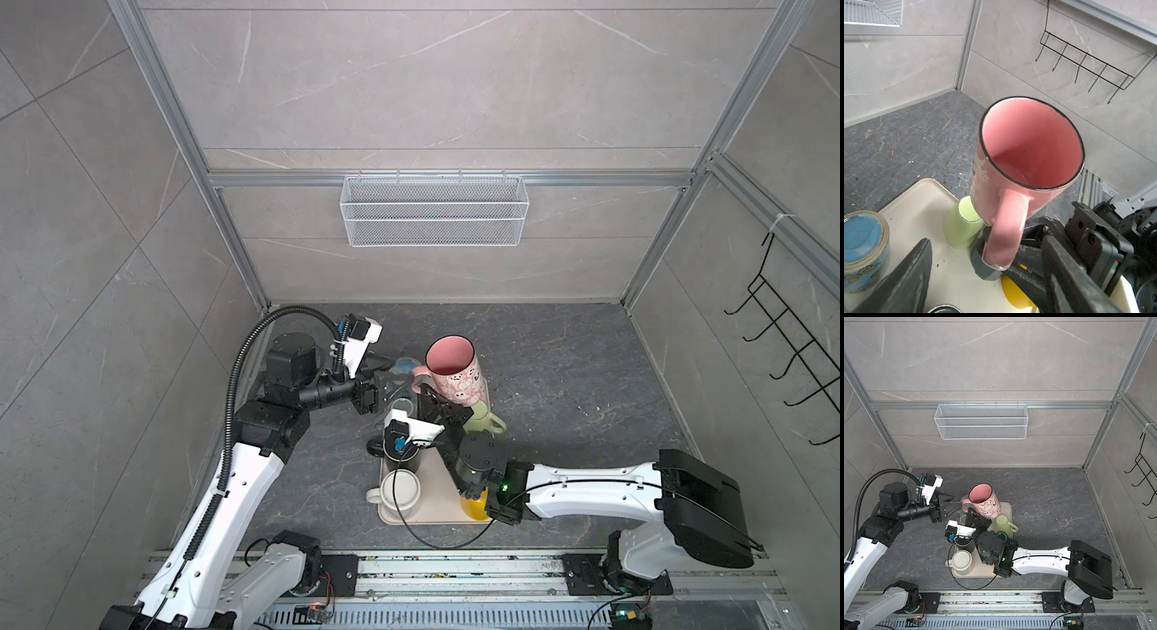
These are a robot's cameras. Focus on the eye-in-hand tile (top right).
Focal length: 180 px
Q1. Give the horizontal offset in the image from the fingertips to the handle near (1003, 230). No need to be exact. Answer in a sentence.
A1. The left/right displacement of the handle near (1003, 230) relative to the tool tip is 11 millimeters right.

